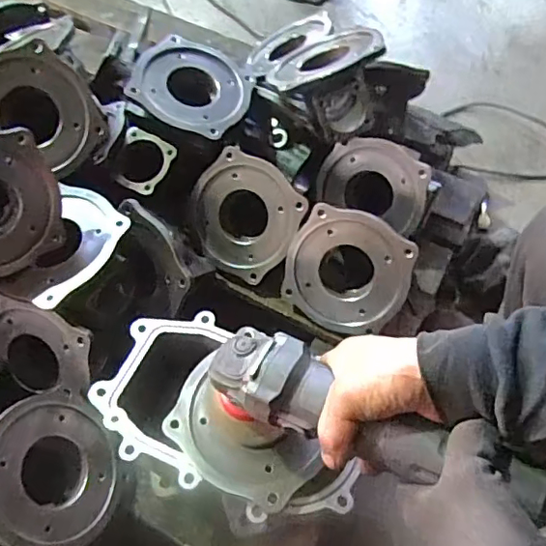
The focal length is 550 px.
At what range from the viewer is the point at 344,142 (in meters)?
0.766

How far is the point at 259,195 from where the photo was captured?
2.450ft

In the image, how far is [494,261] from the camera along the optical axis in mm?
880

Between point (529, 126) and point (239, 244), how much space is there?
0.686 meters

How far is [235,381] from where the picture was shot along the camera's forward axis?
1.557 ft

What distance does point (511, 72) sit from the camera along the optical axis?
1.185 m

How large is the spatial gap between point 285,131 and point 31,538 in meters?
0.596

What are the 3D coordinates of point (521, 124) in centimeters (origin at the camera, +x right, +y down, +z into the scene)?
(48.9, -29.3, 109.2)

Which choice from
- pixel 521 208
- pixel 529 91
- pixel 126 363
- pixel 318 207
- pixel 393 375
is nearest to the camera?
pixel 393 375

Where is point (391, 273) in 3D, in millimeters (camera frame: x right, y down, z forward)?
(148, 1, 689)

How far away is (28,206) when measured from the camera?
62.0 cm

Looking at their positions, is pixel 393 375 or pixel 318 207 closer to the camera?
pixel 393 375

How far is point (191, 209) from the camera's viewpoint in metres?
0.766

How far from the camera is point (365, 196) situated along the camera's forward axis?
31.34 inches

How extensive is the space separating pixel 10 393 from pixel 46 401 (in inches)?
2.42

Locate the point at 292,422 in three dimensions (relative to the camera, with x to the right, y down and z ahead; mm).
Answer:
(15, 119, 440)

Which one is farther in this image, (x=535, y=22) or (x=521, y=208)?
(x=535, y=22)

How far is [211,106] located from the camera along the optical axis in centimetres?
76.8

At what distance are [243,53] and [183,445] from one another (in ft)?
2.606

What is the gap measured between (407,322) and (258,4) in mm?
938

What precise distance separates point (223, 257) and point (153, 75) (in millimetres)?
266

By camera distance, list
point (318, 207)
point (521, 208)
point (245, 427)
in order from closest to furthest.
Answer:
point (245, 427)
point (318, 207)
point (521, 208)
